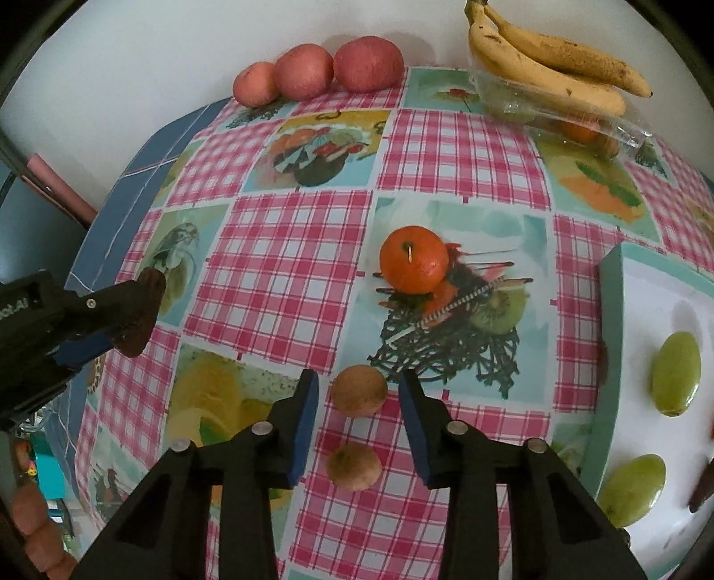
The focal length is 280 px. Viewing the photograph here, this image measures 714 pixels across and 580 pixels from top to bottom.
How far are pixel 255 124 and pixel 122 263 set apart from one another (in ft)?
0.765

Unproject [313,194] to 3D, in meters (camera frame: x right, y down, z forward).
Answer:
(-0.031, -0.083, 0.189)

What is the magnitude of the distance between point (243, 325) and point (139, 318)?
7.0 cm

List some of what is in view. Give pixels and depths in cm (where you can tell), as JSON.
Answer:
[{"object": "bananas", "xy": [550, 62]}, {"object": "clear plastic package", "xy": [513, 101]}, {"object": "white tray", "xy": [625, 312]}, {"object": "orange", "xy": [414, 259], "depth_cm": 12.7}, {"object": "small brown fruit", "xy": [359, 391], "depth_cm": 11.2}]

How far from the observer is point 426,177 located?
6.70 inches

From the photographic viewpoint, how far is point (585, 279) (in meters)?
0.125

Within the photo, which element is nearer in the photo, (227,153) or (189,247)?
(189,247)

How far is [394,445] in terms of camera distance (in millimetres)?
125

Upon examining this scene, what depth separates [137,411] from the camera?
16.5 centimetres

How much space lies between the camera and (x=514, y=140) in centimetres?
17.0

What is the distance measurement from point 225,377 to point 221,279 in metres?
0.073

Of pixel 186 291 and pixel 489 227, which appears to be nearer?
pixel 489 227

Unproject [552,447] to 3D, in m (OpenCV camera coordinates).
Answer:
(0.105, 0.075, 0.103)

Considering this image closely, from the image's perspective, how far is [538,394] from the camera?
115mm

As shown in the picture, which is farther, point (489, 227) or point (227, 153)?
point (227, 153)

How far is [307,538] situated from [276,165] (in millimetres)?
278

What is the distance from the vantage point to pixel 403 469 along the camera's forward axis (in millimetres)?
119

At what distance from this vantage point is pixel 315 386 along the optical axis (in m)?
0.105
